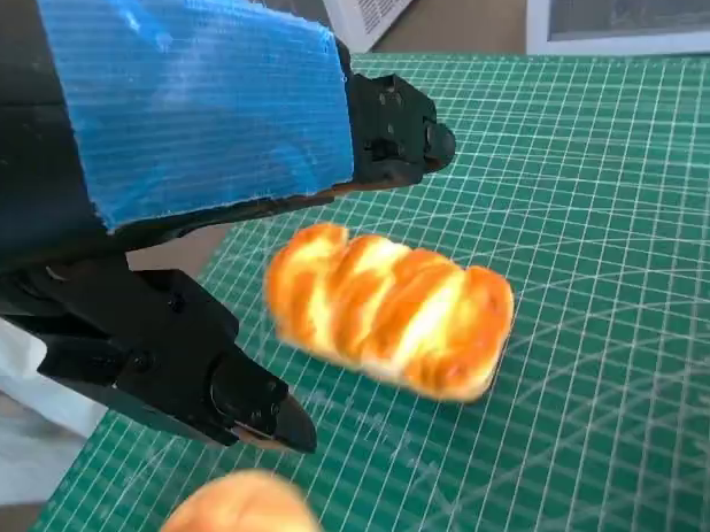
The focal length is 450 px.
the long glazed bread roll near <388, 310> camera depth: 185 millimetres
the spot at pixel <213, 352> distance to camera: 90 millimetres
depth to the spot at pixel <523, 264>: 219 millimetres
camera-to-round bun near <242, 511> distance: 156 millimetres
measured depth of the spot at pixel <251, 241>: 281 millimetres
lens-to-spot at pixel <257, 392> distance: 98 millimetres
